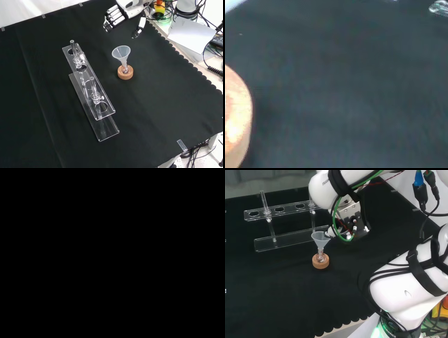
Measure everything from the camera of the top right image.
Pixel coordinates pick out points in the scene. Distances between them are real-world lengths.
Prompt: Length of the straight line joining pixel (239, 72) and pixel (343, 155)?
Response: 0.088 metres.

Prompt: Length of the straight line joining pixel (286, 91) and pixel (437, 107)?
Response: 0.104 metres.

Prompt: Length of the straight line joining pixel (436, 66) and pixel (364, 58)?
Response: 0.055 metres.

